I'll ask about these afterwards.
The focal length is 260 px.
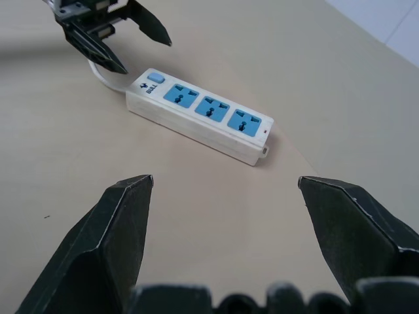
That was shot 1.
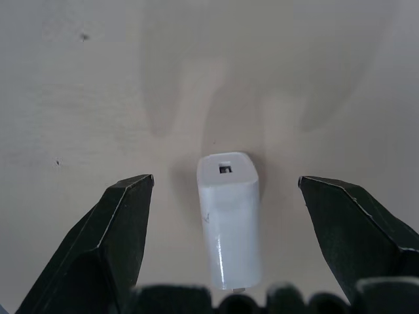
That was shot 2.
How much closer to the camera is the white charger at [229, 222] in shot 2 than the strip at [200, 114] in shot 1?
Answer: 0.213 m
